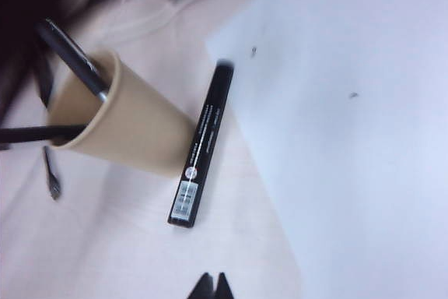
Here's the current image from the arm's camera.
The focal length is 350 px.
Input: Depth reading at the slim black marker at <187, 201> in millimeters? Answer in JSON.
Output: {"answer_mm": 250}
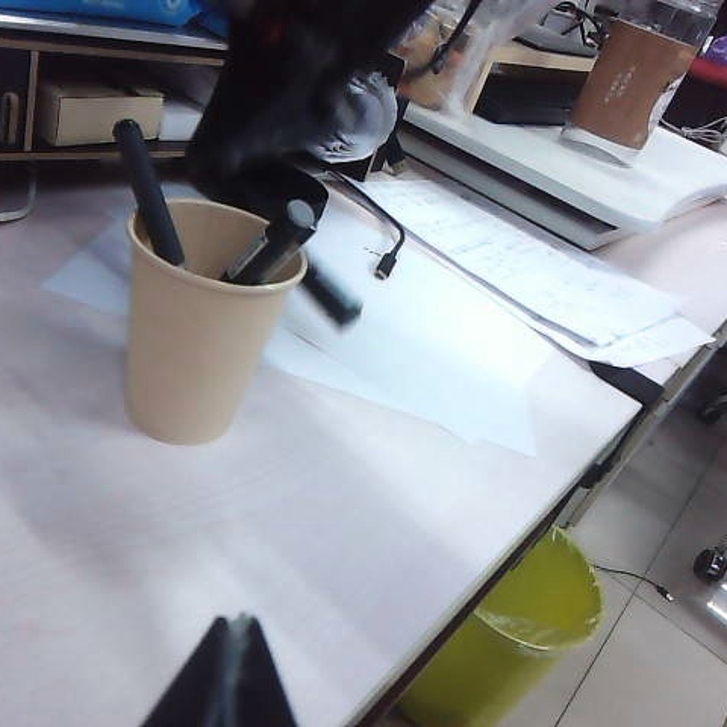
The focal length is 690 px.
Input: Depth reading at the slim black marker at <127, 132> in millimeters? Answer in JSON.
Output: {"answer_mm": 270}
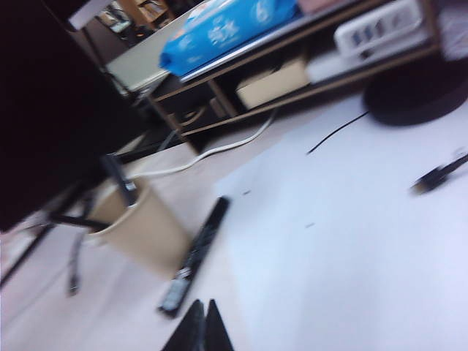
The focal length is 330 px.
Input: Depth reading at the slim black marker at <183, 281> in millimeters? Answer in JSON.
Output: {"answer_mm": 309}
